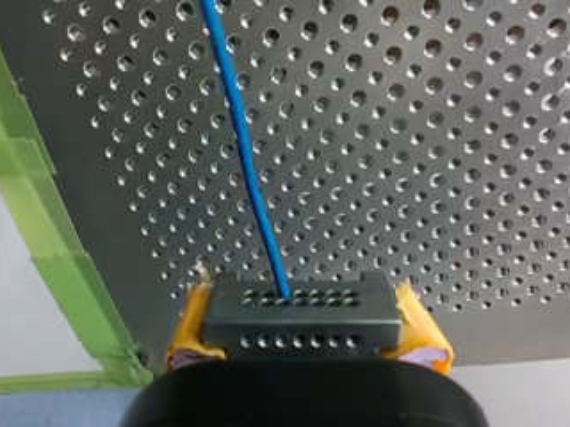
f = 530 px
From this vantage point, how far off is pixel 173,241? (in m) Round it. Looks like 0.36 m.
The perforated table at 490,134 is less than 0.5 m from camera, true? Yes
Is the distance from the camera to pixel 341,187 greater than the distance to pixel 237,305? Yes
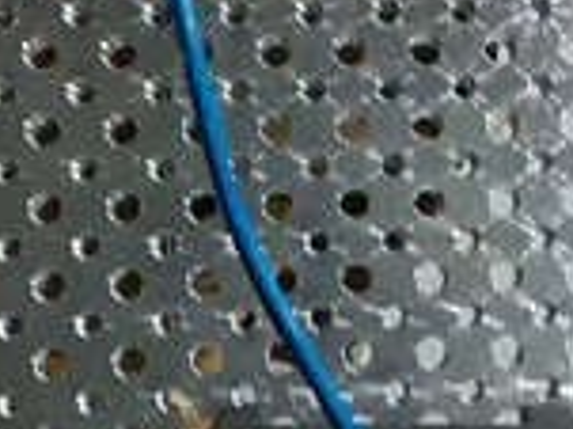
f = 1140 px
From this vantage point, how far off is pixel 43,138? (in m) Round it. Looks like 0.31 m.
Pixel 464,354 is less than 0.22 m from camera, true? No
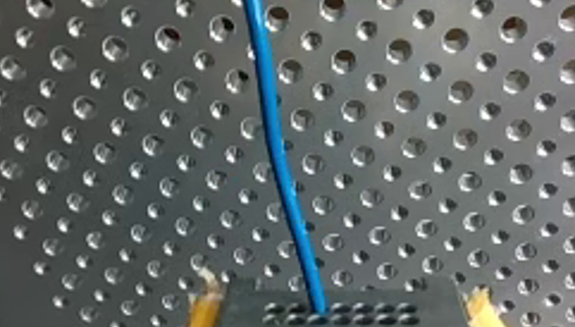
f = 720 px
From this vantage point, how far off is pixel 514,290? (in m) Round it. Looks like 0.31 m.
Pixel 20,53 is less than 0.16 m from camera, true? No
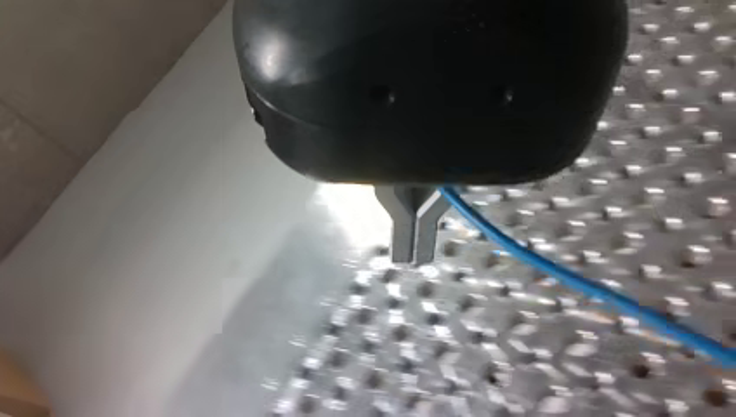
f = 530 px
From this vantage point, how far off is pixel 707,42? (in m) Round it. Looks like 0.22 m.
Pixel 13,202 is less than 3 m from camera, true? Yes
